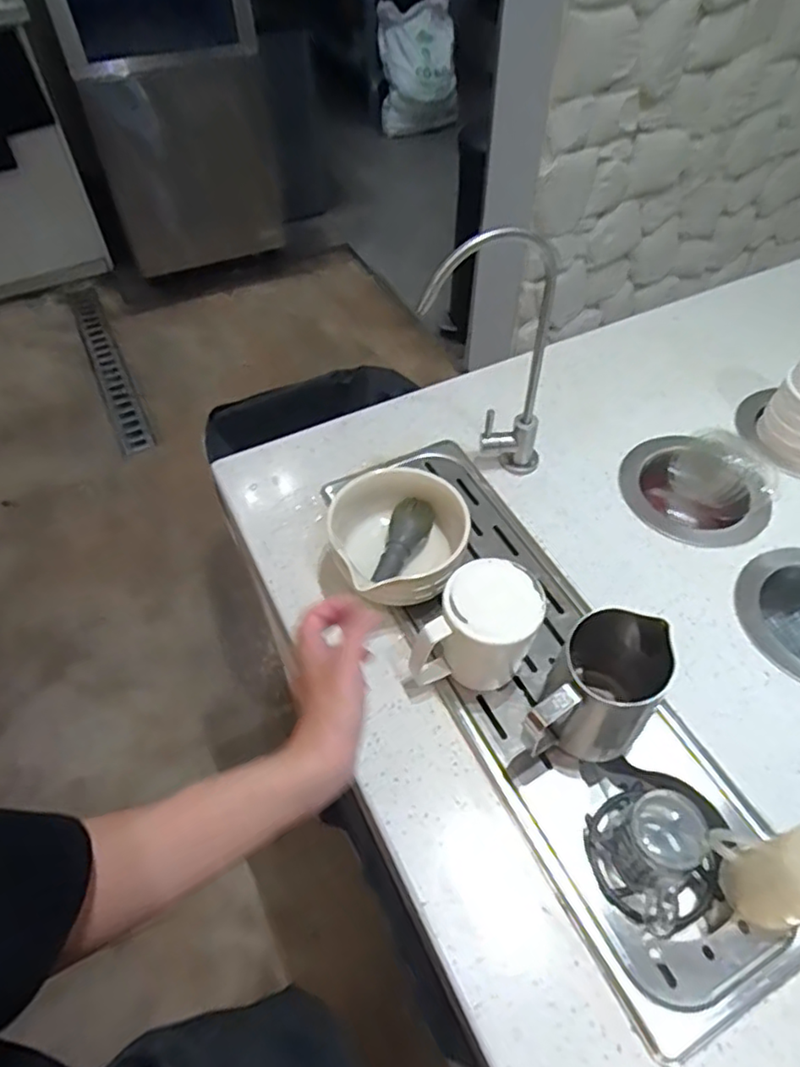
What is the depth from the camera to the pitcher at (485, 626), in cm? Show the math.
Edges: (497, 558), (427, 685)
True size across the view ≈ 11.6 cm
Apparent size = √((497 − 427)² + (685 − 558)²) = 145 px
Focal length ≈ 640 px
Depth = focal length × true size / apparent size = 640 × 11.6 / 145 = 51.2 cm
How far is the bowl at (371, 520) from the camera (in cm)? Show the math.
Edges: (327, 535), (470, 535)
True size across the view ≈ 13.0 cm
Apparent size = 470 − 327 = 143 px
Depth = focal length × true size / apparent size = 640 × 13.0 / 143 = 58.2 cm
